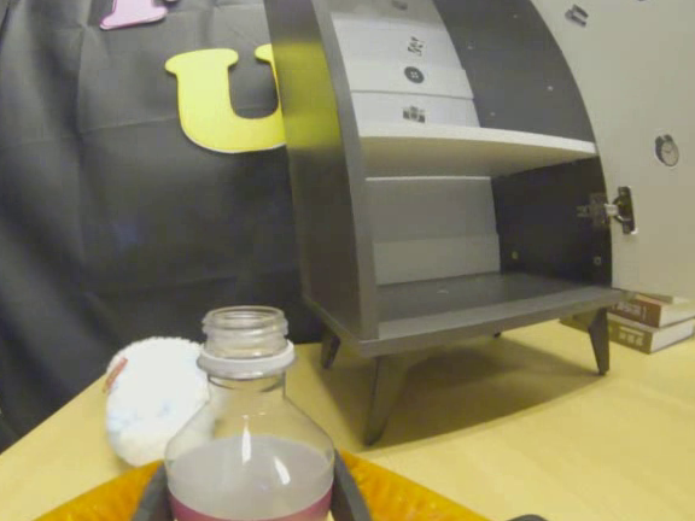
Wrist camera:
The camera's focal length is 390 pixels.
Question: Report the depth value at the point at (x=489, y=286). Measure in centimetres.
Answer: 52.4

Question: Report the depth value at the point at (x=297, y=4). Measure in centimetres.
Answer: 35.9

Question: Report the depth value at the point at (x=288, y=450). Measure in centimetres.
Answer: 10.8

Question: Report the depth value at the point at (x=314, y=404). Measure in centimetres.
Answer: 47.4

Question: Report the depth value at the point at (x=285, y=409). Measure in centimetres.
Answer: 11.8

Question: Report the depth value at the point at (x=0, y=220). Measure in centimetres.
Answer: 57.0

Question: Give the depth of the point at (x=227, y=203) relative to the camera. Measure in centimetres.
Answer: 71.9

